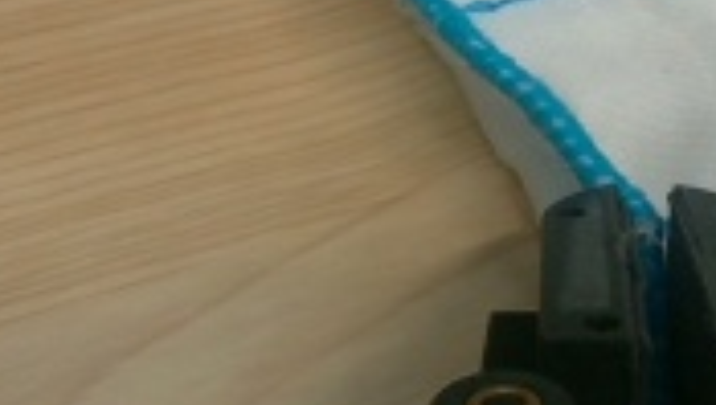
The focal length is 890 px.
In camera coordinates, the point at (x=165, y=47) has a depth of 0.137m.
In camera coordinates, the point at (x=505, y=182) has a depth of 0.121m.
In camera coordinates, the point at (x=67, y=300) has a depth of 0.118m.
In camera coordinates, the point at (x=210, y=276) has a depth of 0.118m.
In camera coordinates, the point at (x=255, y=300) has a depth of 0.115m.
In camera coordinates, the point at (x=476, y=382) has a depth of 0.072m.
